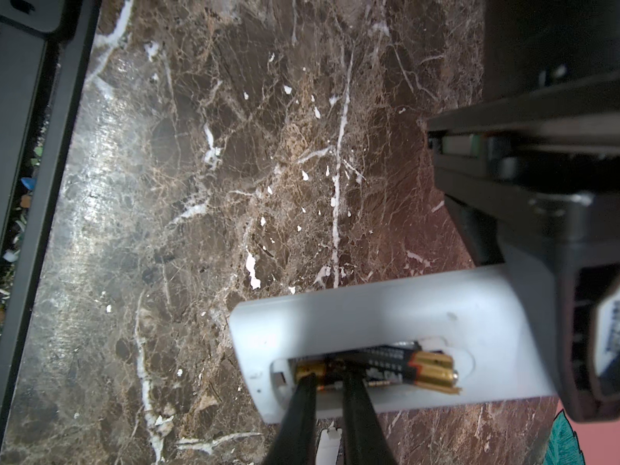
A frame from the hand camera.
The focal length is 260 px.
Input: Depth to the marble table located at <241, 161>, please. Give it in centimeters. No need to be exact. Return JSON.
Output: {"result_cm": 23}
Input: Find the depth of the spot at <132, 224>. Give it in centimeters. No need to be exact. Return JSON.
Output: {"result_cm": 21}
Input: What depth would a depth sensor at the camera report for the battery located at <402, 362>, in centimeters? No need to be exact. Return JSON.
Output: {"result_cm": 8}
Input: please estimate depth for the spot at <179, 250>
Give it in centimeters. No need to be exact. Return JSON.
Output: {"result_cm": 22}
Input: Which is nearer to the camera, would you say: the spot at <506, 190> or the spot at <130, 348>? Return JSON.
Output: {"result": "spot at <506, 190>"}
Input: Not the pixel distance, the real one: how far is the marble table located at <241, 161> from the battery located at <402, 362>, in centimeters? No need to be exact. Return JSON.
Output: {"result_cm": 19}
